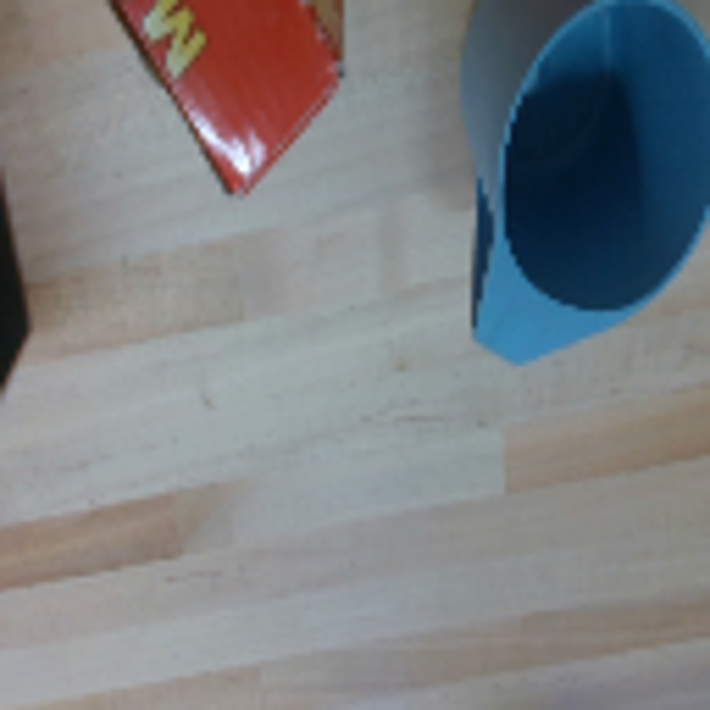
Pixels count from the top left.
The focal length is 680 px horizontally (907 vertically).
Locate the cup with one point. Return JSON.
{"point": [590, 174]}
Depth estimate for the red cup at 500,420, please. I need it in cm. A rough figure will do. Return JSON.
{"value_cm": null}
